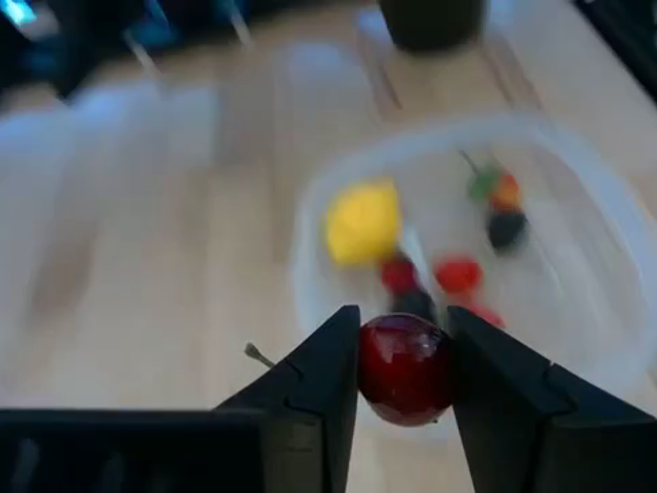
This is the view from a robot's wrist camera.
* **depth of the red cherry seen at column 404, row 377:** 89 mm
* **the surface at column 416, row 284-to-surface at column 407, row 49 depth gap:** 139 mm
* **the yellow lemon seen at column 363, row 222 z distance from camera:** 248 mm
